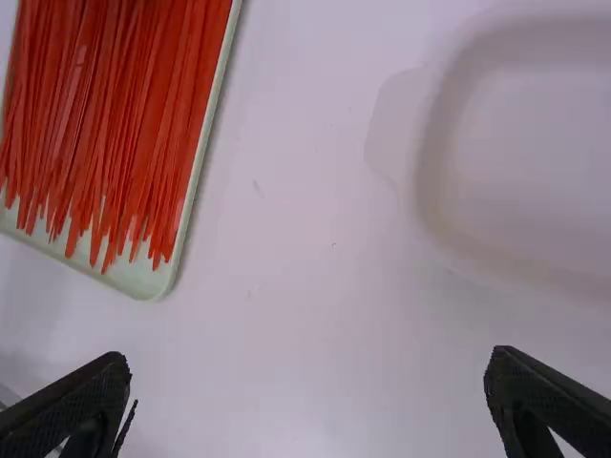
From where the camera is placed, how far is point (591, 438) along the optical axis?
0.062 m

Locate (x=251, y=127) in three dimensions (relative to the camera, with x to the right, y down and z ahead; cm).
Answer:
(-4.3, -8.2, 28.8)

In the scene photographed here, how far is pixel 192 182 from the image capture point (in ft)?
0.984

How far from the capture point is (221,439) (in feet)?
0.989

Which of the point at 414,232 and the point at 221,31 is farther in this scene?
the point at 221,31

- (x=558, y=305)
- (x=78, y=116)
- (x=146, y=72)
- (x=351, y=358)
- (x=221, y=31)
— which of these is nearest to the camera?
(x=558, y=305)

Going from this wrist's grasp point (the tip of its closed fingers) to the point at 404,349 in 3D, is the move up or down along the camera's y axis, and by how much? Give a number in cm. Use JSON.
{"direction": "down", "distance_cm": 4.2}

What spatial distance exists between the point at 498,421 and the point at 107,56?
1.277ft

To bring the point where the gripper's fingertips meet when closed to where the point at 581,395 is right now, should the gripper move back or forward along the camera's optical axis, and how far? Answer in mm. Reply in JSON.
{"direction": "back", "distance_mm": 29}

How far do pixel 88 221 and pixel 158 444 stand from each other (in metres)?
0.212

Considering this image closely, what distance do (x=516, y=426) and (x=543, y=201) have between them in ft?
0.559

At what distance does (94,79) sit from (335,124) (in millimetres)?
239

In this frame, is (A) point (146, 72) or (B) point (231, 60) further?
(A) point (146, 72)

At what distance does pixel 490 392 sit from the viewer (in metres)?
0.094

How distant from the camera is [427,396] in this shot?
0.241 metres

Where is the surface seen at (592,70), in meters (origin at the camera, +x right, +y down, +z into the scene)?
(0.156, -0.089, 0.203)

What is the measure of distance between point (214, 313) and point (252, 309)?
36 millimetres

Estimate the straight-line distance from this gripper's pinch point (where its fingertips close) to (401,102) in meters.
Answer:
0.162

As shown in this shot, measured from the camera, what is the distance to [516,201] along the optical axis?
0.219 m

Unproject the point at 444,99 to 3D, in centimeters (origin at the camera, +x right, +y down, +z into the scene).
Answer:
(7.7, -7.5, 21.0)

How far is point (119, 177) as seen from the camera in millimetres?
333

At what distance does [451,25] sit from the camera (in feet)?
0.767

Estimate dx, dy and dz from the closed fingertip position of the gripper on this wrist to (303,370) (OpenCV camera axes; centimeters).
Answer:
(-0.3, 6.6, 17.9)

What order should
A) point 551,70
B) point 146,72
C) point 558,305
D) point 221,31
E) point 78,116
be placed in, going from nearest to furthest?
point 558,305 → point 551,70 → point 221,31 → point 146,72 → point 78,116

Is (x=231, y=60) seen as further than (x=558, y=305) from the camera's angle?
Yes

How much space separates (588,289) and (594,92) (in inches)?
4.27

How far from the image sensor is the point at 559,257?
21.1 centimetres
